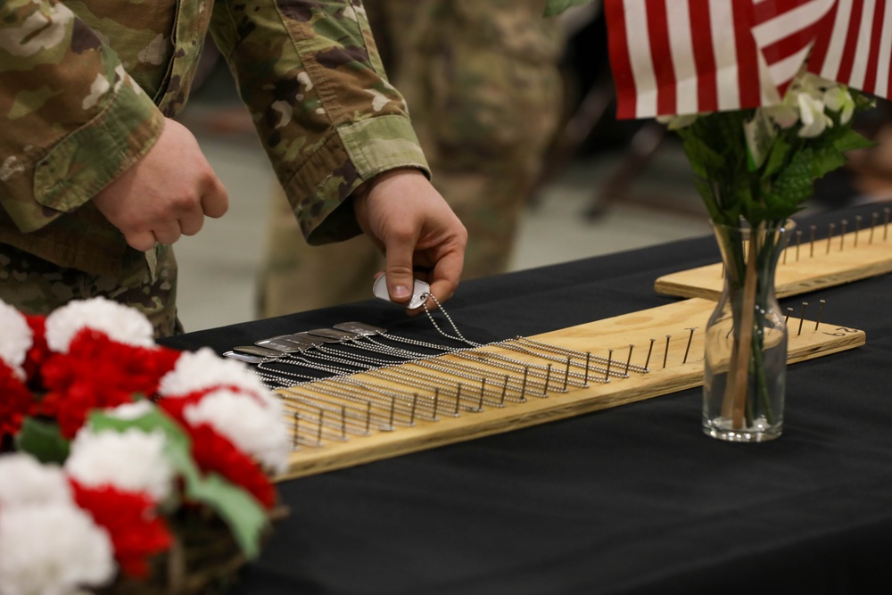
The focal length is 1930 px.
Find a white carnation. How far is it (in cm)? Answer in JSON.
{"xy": [210, 376], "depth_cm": 119.4}
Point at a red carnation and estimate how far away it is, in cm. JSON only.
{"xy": [101, 376], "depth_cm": 121.4}
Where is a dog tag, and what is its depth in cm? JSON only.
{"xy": [412, 301], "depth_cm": 172.1}
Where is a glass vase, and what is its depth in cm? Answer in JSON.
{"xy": [746, 338], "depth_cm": 140.1}
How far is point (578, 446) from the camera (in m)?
1.406
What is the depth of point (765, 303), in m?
1.403
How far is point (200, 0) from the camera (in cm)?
168.8
